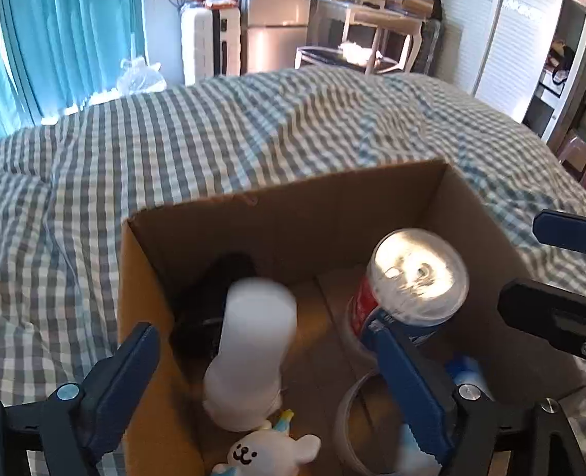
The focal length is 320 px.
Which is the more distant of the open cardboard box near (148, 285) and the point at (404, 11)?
Of the open cardboard box near (148, 285) and the point at (404, 11), the more remote from the camera is the point at (404, 11).
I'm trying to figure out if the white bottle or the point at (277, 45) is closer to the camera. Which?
Out of the white bottle and the point at (277, 45), closest to the camera is the white bottle.
